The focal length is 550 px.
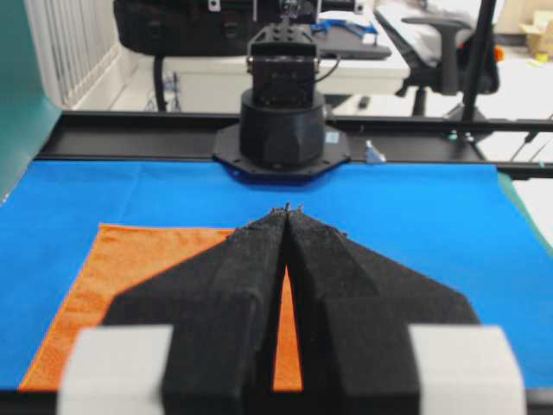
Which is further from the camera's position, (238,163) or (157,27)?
(157,27)

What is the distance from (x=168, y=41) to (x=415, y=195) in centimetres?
80.0

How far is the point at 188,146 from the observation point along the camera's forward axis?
83.7 cm

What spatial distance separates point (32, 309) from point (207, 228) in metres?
0.56

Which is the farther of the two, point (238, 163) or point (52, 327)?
point (238, 163)

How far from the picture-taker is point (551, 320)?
8.9cm

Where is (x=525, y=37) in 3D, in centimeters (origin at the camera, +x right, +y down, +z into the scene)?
(174.0, -111.7, 366.9)

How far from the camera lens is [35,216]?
66.1 cm

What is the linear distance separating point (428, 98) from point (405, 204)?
1164mm

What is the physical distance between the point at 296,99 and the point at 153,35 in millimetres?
696

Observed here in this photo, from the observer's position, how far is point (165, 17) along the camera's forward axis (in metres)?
1.26

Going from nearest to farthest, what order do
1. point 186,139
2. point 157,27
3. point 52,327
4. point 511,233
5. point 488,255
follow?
1. point 52,327
2. point 488,255
3. point 511,233
4. point 186,139
5. point 157,27

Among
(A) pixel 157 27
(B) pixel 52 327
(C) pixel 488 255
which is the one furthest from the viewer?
(A) pixel 157 27

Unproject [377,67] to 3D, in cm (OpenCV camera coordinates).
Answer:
(27.0, -33.5, 134.4)

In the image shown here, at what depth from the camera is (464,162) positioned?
2.619ft

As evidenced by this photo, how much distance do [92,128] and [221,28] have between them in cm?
50.3

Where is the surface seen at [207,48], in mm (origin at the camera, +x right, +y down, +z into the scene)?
(-138, -364, 1290)

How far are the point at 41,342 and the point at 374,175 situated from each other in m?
0.70

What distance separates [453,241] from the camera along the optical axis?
0.423 feet

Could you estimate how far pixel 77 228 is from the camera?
64.2 centimetres

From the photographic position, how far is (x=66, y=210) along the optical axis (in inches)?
26.56

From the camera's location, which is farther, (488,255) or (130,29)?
(130,29)

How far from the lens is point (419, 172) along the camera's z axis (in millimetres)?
771
